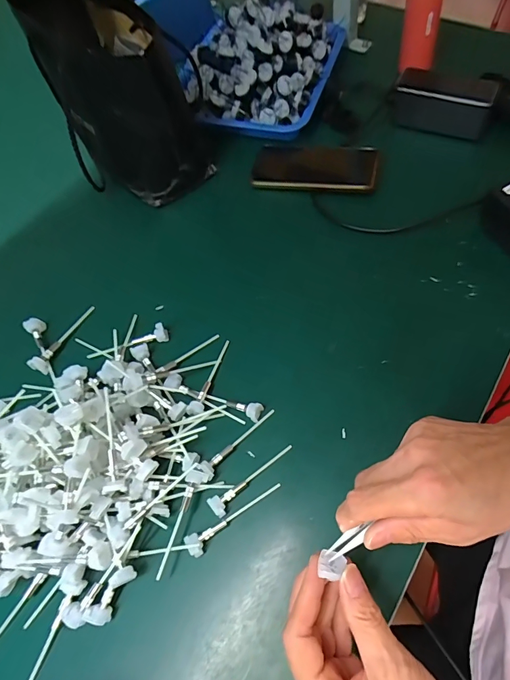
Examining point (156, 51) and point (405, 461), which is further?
point (156, 51)

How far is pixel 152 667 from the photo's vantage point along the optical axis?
269 mm

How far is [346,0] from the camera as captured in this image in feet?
2.106

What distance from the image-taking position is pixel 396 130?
573 millimetres

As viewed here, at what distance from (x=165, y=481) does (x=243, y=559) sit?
0.309 ft

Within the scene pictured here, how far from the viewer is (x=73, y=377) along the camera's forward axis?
0.402m

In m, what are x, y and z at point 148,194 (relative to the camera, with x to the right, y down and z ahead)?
(-0.123, -0.174, 0.543)

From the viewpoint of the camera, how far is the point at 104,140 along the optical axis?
503 millimetres

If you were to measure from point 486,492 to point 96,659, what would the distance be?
0.311 metres

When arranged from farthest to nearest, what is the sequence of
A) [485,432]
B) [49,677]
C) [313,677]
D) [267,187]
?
[267,187] → [49,677] → [485,432] → [313,677]

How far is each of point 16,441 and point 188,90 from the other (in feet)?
1.767

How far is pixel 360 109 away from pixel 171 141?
0.296m

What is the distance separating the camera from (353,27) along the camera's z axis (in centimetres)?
69.1

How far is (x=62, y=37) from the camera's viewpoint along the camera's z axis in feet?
1.403

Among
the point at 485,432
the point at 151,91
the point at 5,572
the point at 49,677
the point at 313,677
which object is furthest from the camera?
the point at 151,91

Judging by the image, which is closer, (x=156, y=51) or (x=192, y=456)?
(x=192, y=456)

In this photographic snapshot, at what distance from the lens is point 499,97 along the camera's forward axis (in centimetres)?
55.4

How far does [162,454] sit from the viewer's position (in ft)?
1.148

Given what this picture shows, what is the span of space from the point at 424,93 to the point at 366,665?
2.078 feet

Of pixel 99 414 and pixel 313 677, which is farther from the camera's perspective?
pixel 99 414

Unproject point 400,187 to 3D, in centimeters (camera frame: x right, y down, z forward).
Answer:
(26.6, -25.6, 66.5)

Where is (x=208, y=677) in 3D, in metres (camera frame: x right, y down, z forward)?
(-0.032, 0.256, 0.259)

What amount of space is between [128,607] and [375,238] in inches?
17.71
